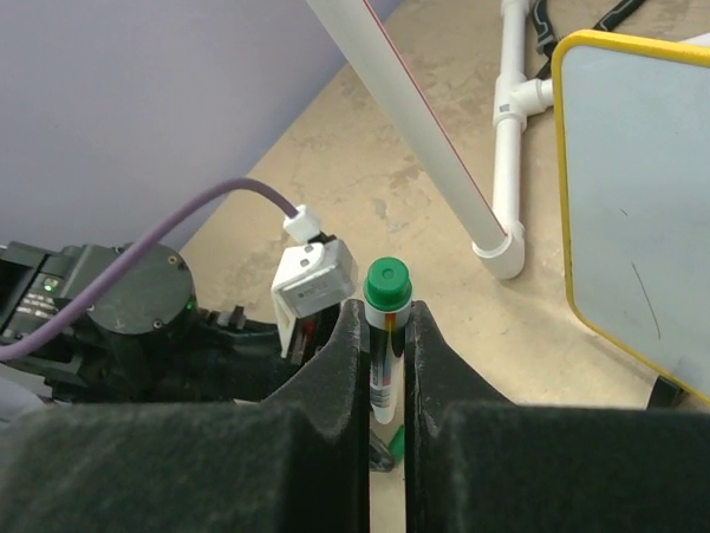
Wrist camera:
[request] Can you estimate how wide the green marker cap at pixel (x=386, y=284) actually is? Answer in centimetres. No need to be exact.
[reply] 1 centimetre
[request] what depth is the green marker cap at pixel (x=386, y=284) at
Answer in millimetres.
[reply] 110 millimetres
